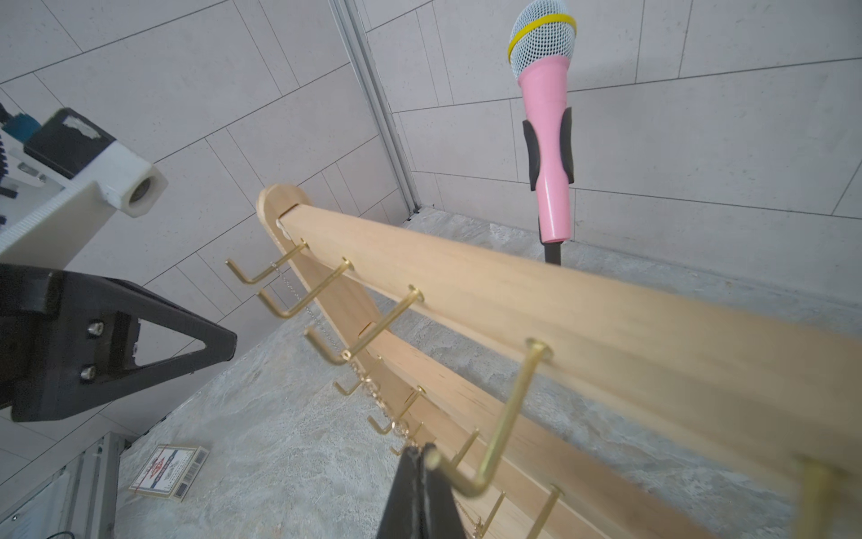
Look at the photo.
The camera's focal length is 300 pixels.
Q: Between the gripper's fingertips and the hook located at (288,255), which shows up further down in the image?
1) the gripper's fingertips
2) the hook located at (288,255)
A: 1
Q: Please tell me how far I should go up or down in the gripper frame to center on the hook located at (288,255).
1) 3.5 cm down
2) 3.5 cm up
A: 2
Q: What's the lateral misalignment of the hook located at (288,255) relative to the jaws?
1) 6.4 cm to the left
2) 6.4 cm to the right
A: 1
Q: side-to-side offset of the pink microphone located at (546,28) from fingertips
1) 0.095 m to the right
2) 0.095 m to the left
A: 1
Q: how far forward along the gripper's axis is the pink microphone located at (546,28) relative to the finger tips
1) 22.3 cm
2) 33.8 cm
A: 1
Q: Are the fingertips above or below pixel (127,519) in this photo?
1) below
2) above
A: 2
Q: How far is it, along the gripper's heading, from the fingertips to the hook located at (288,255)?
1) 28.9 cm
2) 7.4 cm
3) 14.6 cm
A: 2
